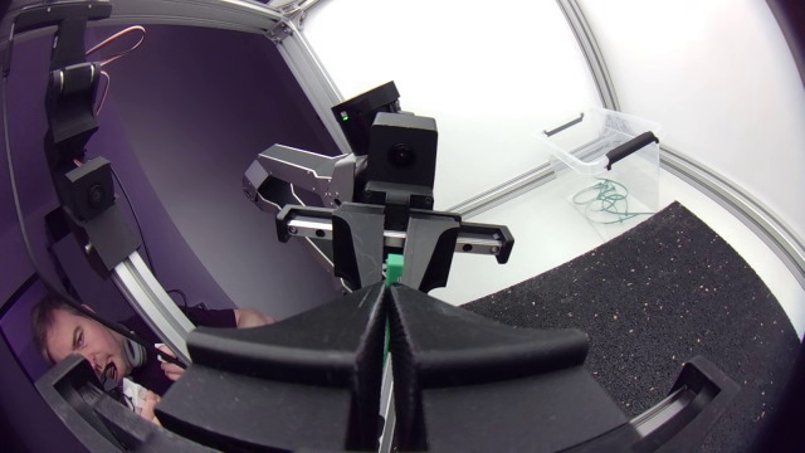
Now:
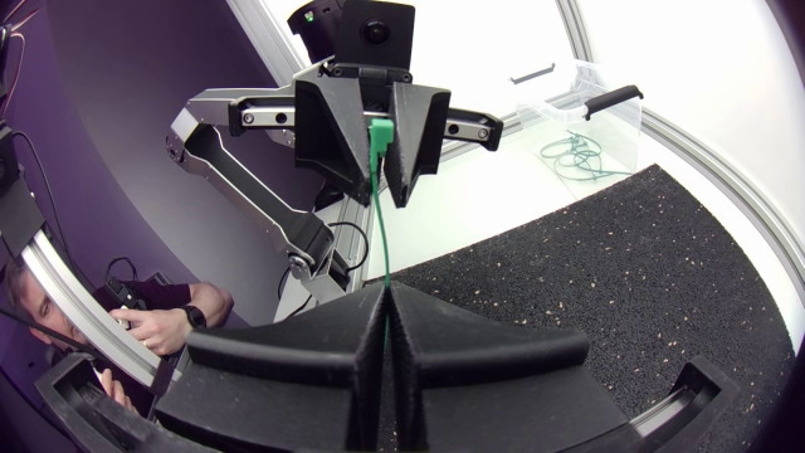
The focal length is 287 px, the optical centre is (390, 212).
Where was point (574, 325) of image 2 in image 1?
[596, 351]
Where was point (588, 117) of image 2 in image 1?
[609, 167]
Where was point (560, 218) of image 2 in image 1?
[588, 259]
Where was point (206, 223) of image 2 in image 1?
[254, 261]
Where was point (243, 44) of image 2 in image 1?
[290, 91]
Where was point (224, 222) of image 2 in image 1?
[271, 261]
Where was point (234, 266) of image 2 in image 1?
[279, 303]
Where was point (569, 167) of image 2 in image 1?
[598, 212]
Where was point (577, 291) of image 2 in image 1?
[601, 323]
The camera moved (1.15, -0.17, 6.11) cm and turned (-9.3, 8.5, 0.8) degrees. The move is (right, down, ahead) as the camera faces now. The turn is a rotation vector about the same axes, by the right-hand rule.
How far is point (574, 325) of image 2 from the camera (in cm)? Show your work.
In image 1: (596, 351)
Lens distortion: too large to triangulate
Depth ≈ 26.1 cm
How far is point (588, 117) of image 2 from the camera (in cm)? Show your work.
In image 1: (609, 167)
Lens distortion: too large to triangulate
Depth ≈ 29.1 cm
